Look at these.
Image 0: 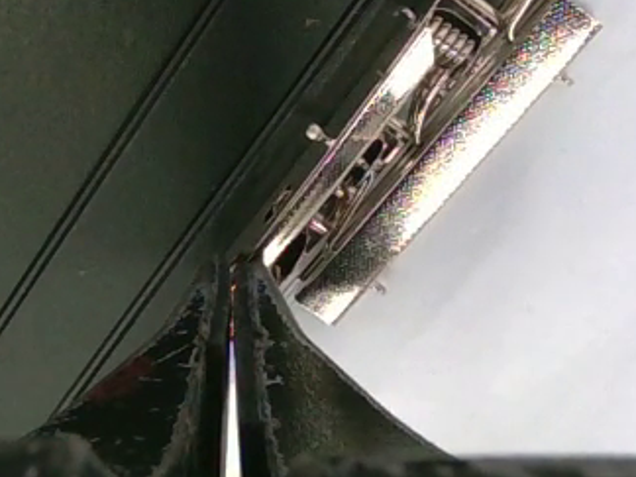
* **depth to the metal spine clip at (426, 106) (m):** 0.143
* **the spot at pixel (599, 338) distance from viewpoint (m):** 0.166
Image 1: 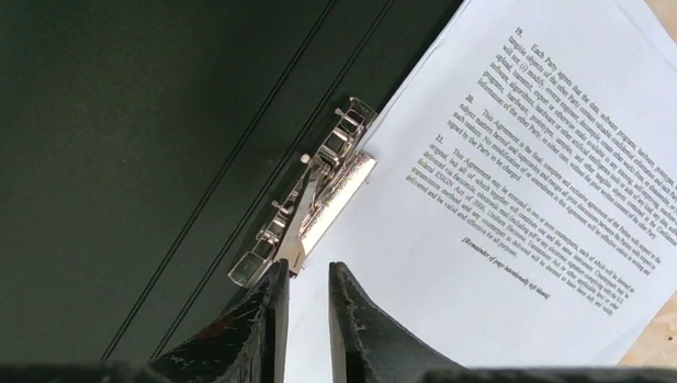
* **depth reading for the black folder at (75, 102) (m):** 0.181
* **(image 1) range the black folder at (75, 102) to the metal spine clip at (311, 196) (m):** 0.102
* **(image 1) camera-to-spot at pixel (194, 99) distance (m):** 0.190
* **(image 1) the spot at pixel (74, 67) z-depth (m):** 0.177
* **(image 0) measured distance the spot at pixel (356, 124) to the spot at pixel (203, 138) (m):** 0.026
